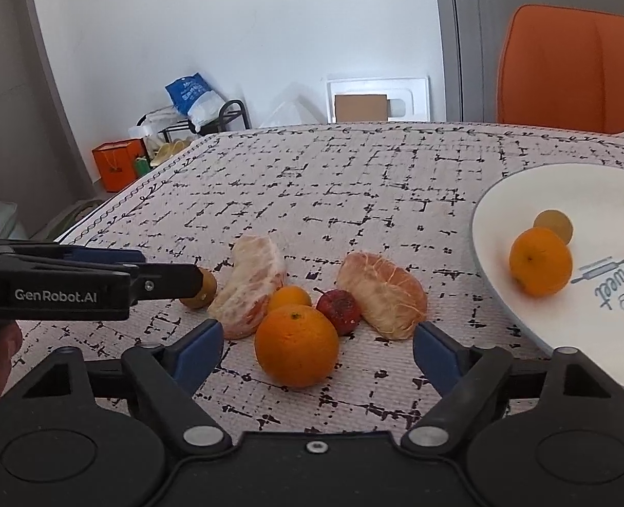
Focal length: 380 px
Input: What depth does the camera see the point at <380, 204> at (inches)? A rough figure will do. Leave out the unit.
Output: 12
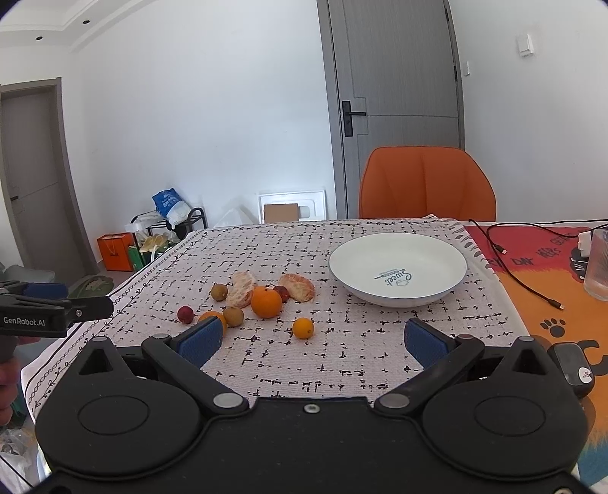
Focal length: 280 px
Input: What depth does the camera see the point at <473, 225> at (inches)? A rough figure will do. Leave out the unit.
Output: 23
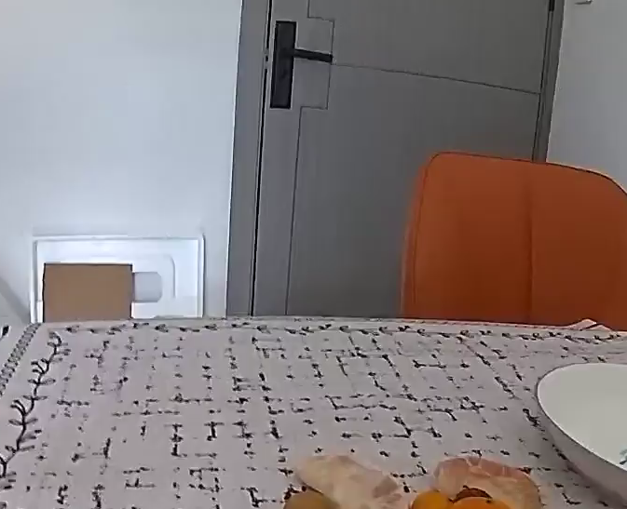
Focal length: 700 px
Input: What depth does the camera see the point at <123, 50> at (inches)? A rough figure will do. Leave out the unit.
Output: 67
